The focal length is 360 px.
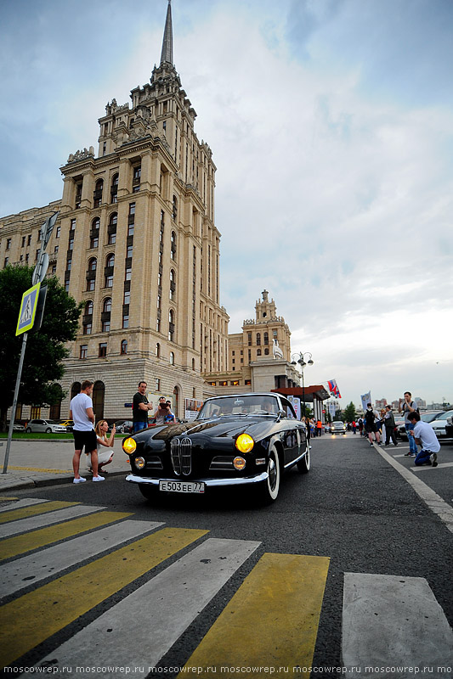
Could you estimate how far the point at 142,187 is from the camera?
148 feet

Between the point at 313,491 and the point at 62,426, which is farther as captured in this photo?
the point at 62,426

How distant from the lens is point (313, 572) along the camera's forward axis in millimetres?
2357

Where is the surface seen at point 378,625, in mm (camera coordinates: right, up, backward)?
(712, -1339, -1686)

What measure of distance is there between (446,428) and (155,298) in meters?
34.9

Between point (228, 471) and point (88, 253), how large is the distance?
48.1 meters

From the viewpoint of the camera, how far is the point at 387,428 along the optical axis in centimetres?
1564

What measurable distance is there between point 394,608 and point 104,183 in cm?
5466

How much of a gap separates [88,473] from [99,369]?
115 feet

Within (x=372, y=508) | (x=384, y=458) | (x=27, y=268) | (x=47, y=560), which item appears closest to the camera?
(x=47, y=560)

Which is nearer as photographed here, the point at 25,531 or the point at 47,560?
the point at 47,560

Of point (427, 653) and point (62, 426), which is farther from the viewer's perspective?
point (62, 426)

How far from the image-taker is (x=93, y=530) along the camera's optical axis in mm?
3324

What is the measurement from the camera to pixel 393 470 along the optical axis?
7.42m

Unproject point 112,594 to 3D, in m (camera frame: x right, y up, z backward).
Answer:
(-0.65, -1.46, -2.06)

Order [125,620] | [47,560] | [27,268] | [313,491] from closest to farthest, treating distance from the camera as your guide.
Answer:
[125,620]
[47,560]
[313,491]
[27,268]

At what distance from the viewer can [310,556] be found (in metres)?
2.65

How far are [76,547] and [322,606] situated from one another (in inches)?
77.3

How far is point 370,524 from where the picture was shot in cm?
346

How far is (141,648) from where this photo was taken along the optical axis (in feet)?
5.06

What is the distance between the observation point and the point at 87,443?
264 inches

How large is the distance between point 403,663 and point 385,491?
13.9 ft

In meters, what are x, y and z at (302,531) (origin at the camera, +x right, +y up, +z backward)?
(0.69, -1.74, -3.26)
